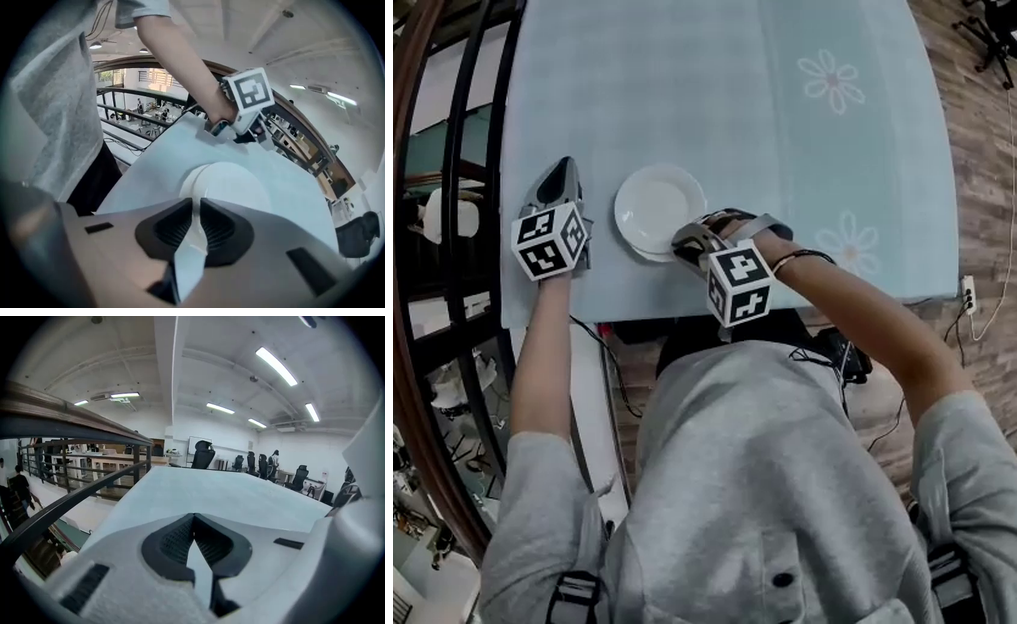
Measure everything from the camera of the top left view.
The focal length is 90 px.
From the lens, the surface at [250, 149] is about 300mm away.
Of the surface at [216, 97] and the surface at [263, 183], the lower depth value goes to the surface at [216, 97].
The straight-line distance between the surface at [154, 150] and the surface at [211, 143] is 155mm.
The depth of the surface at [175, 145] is 208mm.
